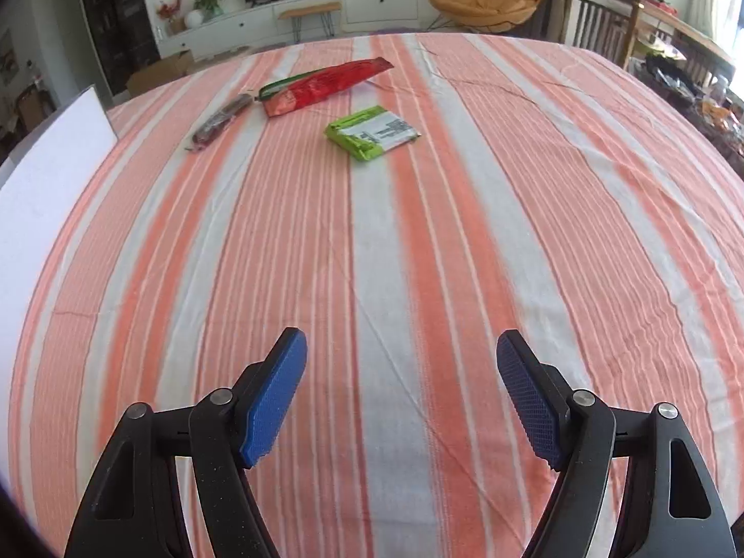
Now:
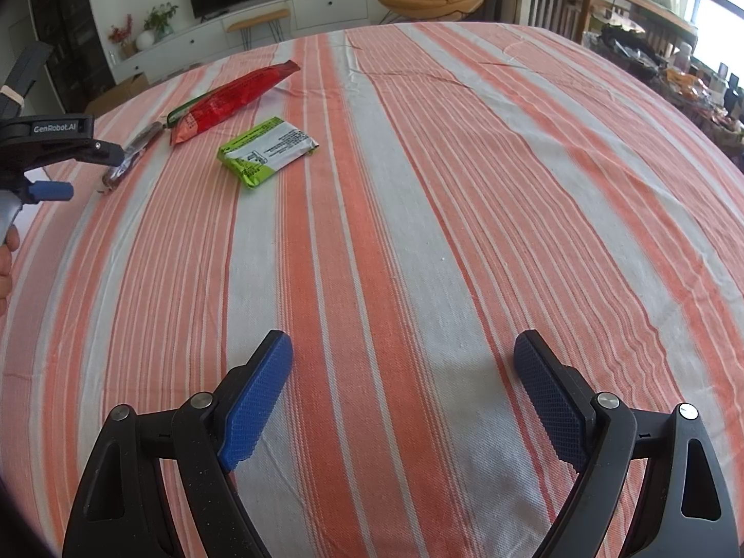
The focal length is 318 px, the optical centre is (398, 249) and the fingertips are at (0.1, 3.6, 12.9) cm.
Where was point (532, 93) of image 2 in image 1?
[587, 115]
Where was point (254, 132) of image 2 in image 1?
[361, 116]
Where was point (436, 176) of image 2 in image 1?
[517, 174]
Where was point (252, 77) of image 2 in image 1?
[350, 67]
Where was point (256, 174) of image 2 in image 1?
[370, 150]
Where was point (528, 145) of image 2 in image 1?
[585, 158]
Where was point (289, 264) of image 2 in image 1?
[408, 225]
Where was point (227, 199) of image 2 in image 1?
[339, 168]
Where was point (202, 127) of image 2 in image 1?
[299, 104]
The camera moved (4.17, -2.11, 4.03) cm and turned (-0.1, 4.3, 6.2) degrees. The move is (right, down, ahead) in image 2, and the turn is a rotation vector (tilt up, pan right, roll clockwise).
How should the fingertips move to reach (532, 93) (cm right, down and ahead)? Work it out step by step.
In image 1: (587, 115)
Lens distortion: too large to triangulate
Depth: about 25.2 cm
Right of the camera: about 12.6 cm
Down from the camera: about -14.5 cm
Offset = (right, down, depth) - fingertips = (12.6, -14.5, 25.2) - (0.1, 3.6, 12.9) = (12.5, -18.1, 12.3) cm
If I closed now, would that point be between the fingertips? no
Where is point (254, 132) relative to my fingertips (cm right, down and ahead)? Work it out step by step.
In image 1: (361, 116)
Lens distortion: too large to triangulate
Depth: about 19.4 cm
Right of the camera: about -10.0 cm
Down from the camera: about -8.1 cm
Offset = (right, down, depth) - fingertips = (-10.0, -8.1, 19.4) - (0.1, 3.6, 12.9) = (-10.1, -11.7, 6.5) cm
If I closed now, would that point be between the fingertips? no
